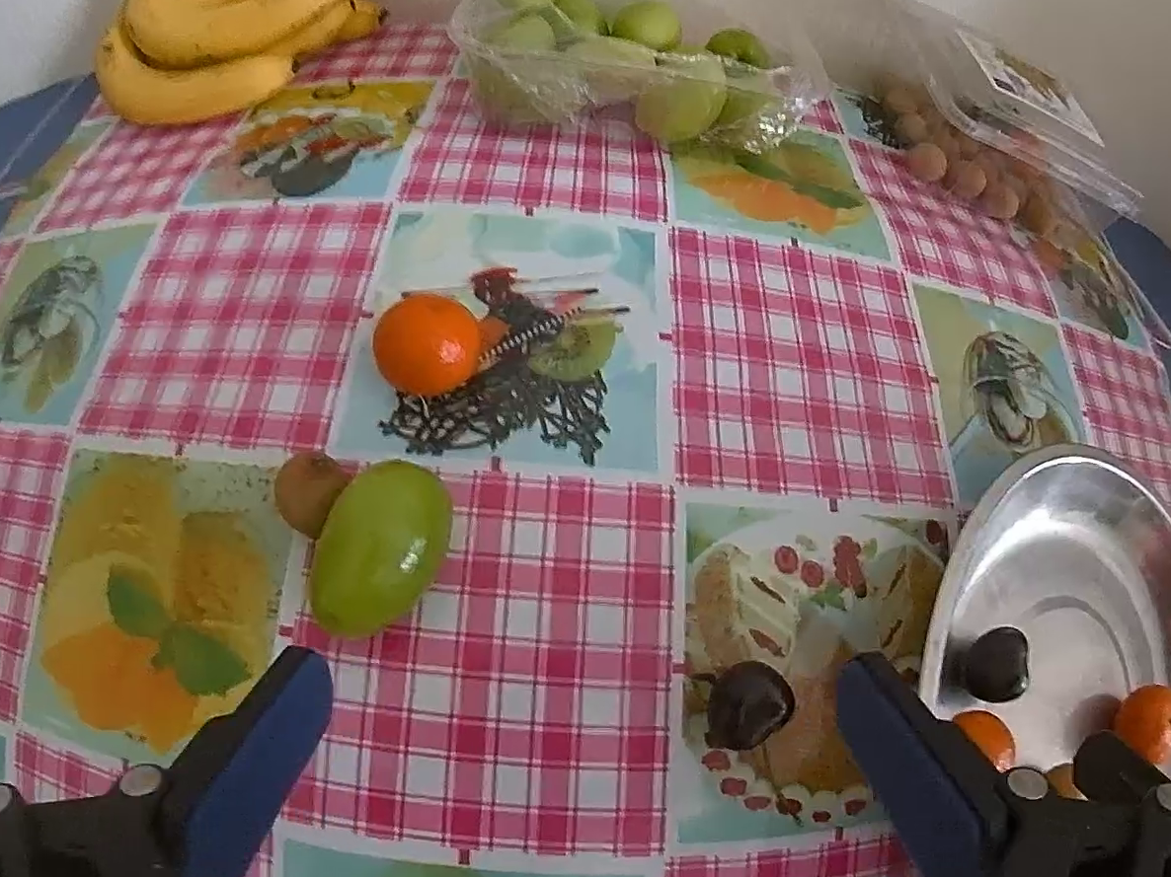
Query: Of the left or right border of the picture, which does the green mango near column 381, row 548 sit nearer to?
[1] right
[2] left
Result: 2
Query: To swap the lone tangerine near column 428, row 342 and the dark plum near column 748, row 707, which way should someone at the camera slide the dark plum near column 748, row 707, right or left?
[1] right
[2] left
Result: 2
Query: Suppose an object were set at the exact midpoint of the kiwi near column 309, row 490 and the dark plum near column 748, row 707. Would it show up right of the kiwi near column 309, row 490 in the image?
[1] no
[2] yes
Result: 2
Query: Moving sideways, through which edge could the kiwi near column 309, row 490 leave the frame after the shorter trip: right or left?
[1] left
[2] right
Result: 1
